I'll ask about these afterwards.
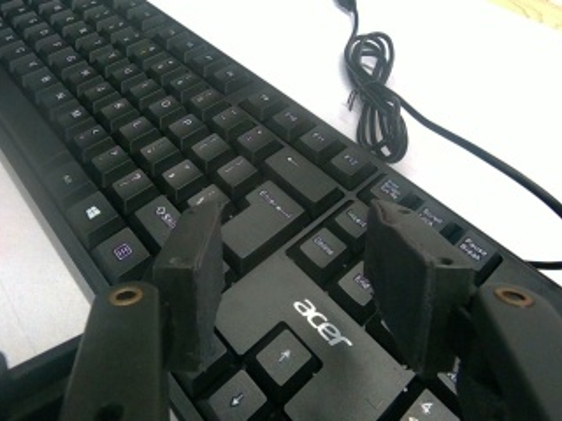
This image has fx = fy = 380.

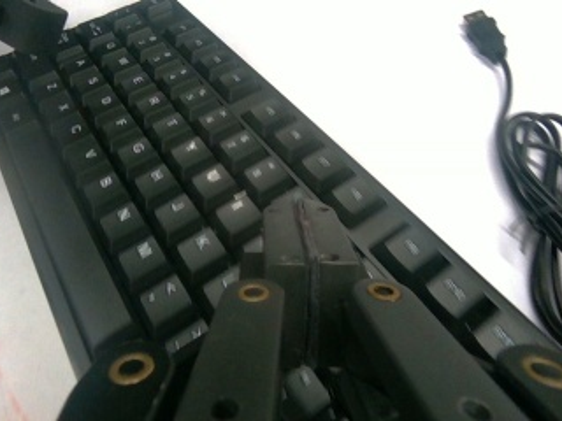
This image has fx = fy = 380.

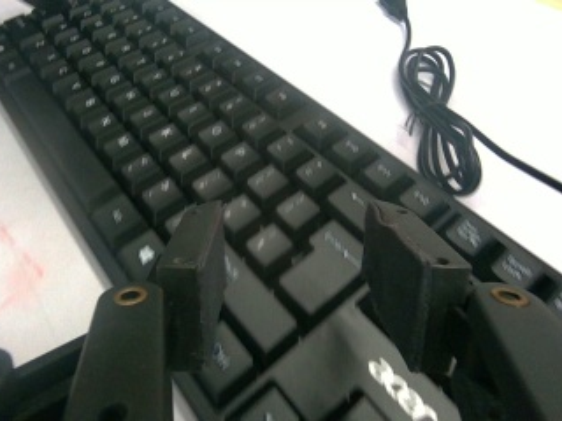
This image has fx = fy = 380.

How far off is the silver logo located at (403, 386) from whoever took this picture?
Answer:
120 mm.
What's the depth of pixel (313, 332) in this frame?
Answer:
129 mm.
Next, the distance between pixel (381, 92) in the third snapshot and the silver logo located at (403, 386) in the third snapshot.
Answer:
173 mm.
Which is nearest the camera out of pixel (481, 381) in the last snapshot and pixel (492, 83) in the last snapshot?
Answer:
Pixel (481, 381) in the last snapshot.
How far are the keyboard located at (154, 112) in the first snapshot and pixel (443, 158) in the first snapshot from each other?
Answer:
152 mm.
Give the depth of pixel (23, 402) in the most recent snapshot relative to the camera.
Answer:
56 mm.
